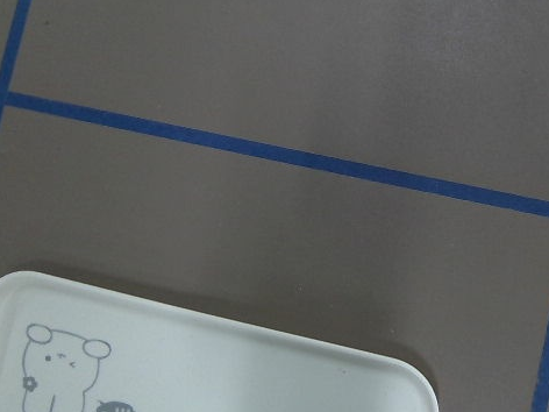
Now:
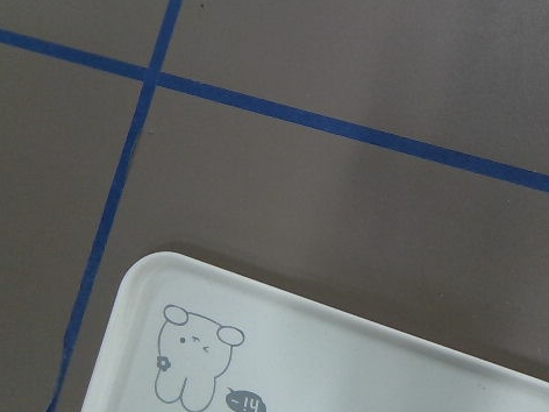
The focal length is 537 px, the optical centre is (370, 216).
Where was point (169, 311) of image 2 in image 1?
[32, 330]
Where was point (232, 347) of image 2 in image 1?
[99, 360]
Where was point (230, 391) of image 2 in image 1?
[101, 404]
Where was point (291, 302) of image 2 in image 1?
[155, 309]
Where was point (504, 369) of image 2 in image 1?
[360, 352]
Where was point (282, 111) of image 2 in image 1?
[134, 123]
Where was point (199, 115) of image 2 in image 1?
[51, 132]
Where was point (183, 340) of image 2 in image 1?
[48, 358]
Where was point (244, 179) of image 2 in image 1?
[101, 193]
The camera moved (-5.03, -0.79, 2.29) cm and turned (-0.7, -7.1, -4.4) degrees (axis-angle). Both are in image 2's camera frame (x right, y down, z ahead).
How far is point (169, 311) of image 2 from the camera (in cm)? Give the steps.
Same point in image 1: (32, 330)
Lens distortion: small
With the camera's turn undone = (32, 330) rotated by (0.7, 7.1, 4.4) degrees = (112, 294)
Shift in x = 112 − 169 = -57 px
Pixels from centre = 112 − 370 = -258 px
Depth = (focal length × move right − pixels from centre × move ahead) / shift = (537 × (-5.03) − (-258) × 2.29) / (-57) = (-2701.11 − (-590.82)) / (-57) = -2110.29 / (-57) = 37.0 cm
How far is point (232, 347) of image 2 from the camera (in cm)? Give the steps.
Same point in image 1: (99, 360)
Lens distortion: small
With the camera's turn undone = (99, 360) rotated by (0.7, 7.1, 4.4) degrees = (169, 328)
Shift in x = 169 − 232 = -63 px
Pixels from centre = 169 − 370 = -201 px
Depth = (focal length × move right − pixels from centre × move ahead) / shift = (537 × (-5.03) − (-201) × 2.29) / (-63) = (-2701.11 − (-460.29)) / (-63) = -2240.82 / (-63) = 35.6 cm
